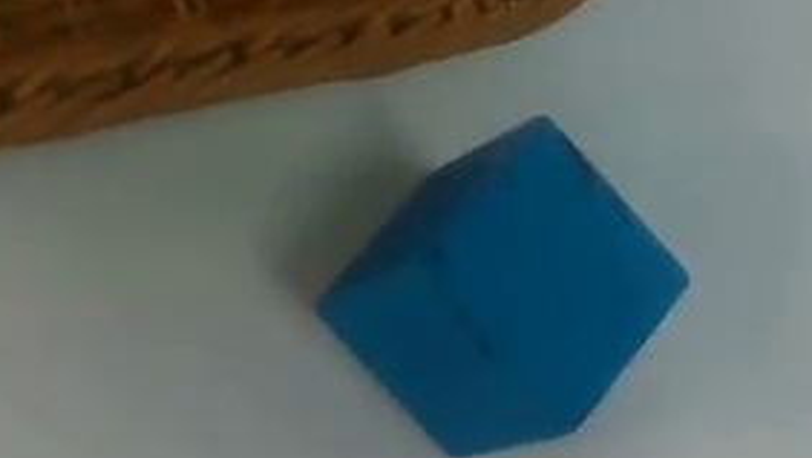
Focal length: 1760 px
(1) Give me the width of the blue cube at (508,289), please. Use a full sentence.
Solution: From the image, the width of the blue cube at (508,289) is estimated at 0.068 metres.
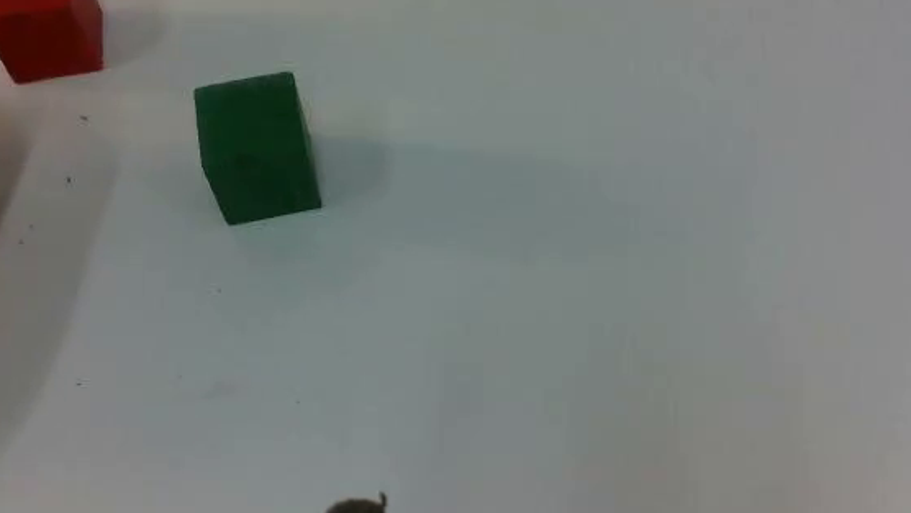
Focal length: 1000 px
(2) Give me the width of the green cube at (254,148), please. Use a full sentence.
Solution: From the image, the width of the green cube at (254,148) is estimated at 0.050 metres.
